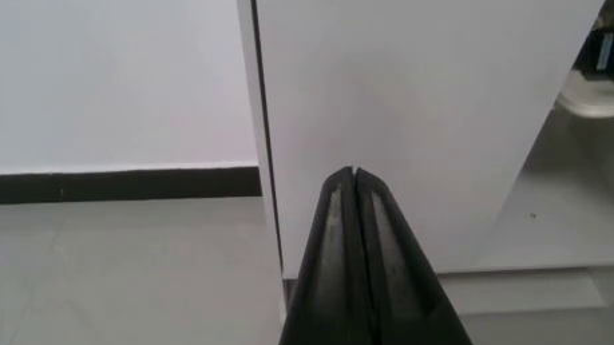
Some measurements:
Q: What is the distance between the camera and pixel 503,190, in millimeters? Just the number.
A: 383
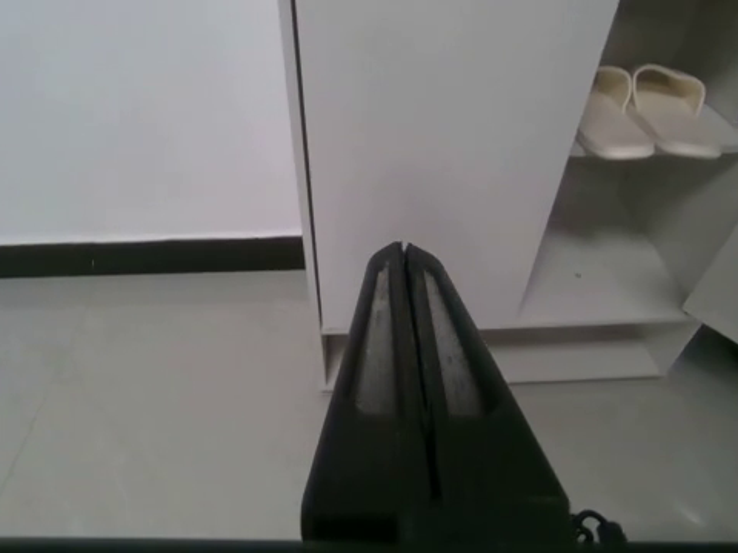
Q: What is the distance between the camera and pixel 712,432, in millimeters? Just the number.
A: 632
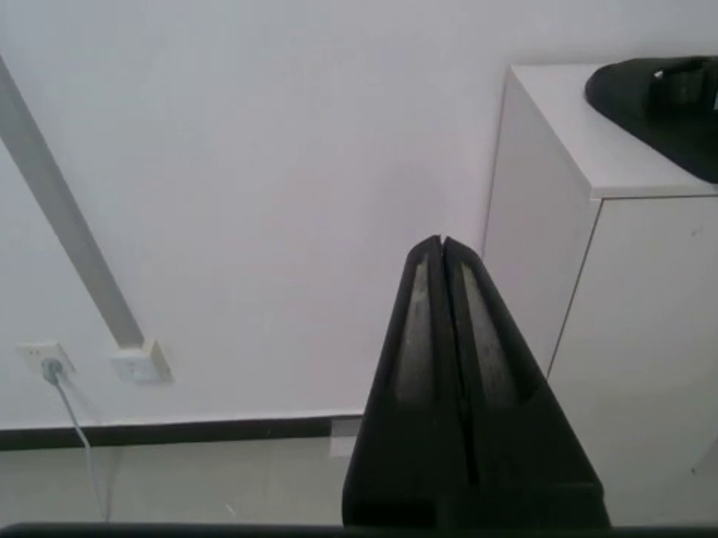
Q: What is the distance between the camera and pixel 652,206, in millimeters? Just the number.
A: 300
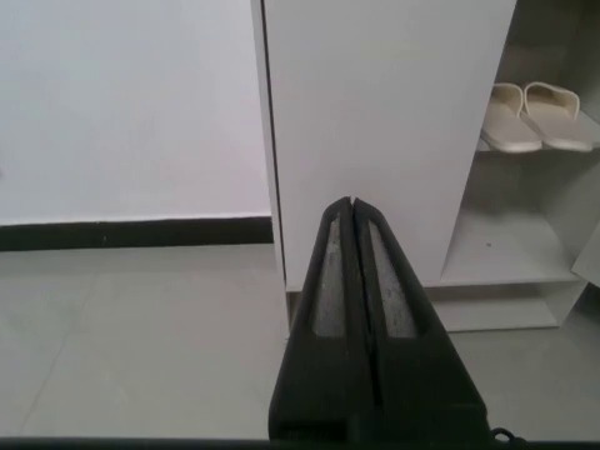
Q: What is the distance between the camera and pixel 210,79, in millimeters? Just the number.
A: 627
